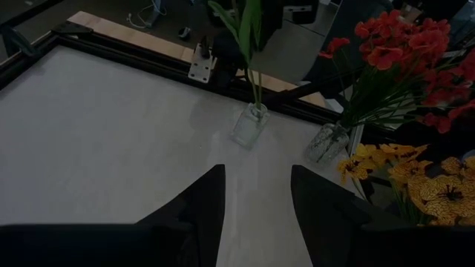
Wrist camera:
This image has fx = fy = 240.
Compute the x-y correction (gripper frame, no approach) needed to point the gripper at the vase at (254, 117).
right: 20 millimetres, then down: 75 millimetres
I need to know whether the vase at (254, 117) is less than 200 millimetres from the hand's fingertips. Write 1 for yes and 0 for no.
0
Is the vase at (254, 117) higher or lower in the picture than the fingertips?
higher
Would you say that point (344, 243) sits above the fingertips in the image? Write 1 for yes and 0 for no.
0
